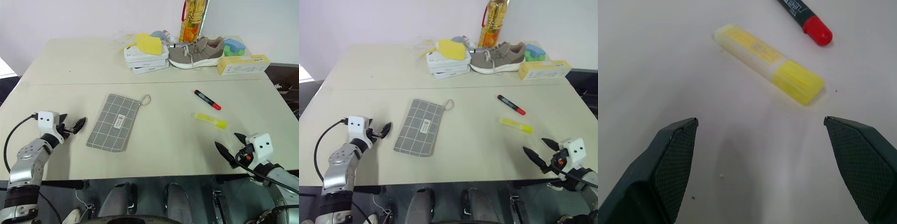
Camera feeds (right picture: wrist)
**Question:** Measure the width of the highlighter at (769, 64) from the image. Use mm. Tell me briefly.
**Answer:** A grasp on the highlighter at (769, 64) requires a jaw opening of about 27 mm.

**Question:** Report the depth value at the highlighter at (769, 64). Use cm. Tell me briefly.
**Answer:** Relative to the camera, the highlighter at (769, 64) sits at a depth of 15.6 cm.

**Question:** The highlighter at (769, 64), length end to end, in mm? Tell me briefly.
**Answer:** Taking its longest dimension, the highlighter at (769, 64) measures about 114 mm.

